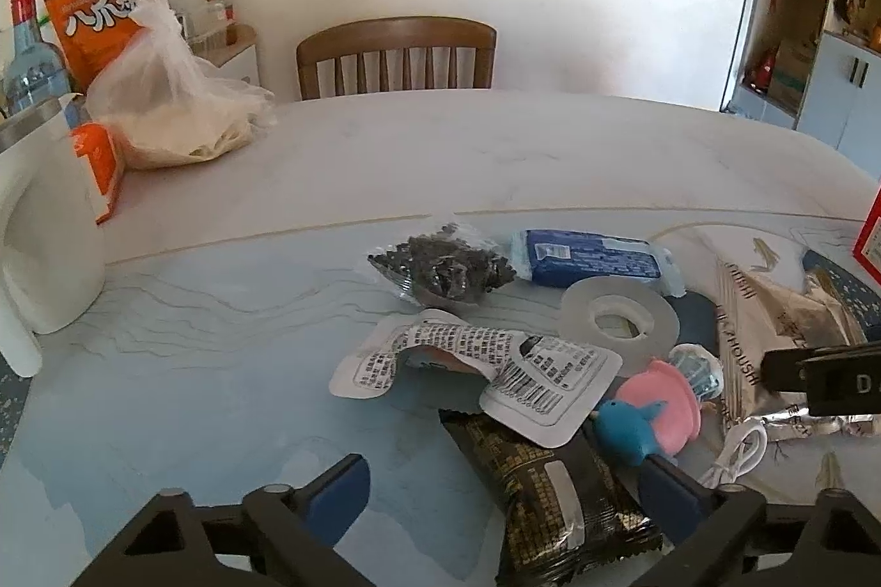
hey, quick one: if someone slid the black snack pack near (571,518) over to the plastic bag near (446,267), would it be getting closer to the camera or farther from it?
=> Farther.
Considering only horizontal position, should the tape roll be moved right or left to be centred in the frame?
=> Left.
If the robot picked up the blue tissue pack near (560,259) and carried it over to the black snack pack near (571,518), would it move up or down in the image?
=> Down.
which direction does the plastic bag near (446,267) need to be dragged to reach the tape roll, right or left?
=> Right.
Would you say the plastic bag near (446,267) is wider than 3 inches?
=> No.
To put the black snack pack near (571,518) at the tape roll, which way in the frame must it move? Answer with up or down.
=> Up.
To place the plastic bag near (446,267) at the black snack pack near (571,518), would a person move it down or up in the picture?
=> Down.
